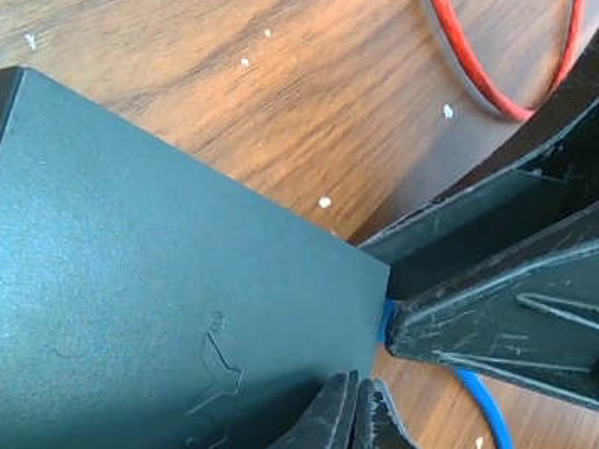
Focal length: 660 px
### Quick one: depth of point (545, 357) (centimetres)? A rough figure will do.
18cm

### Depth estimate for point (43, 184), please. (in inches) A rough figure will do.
4in

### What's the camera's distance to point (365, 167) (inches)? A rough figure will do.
8in

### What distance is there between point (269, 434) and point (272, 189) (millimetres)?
64mm

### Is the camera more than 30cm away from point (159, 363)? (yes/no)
no

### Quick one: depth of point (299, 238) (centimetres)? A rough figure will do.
14cm

